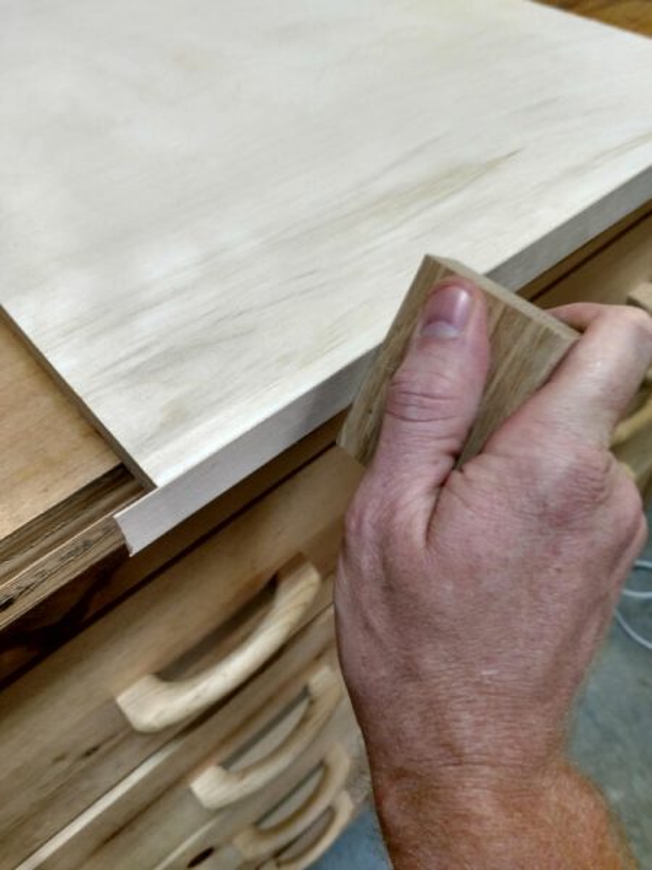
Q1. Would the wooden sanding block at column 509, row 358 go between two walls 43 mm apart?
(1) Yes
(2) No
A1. 2

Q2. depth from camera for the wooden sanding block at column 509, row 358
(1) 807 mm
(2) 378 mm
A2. 2

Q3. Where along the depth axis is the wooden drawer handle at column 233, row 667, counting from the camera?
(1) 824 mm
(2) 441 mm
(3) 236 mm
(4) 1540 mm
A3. 2

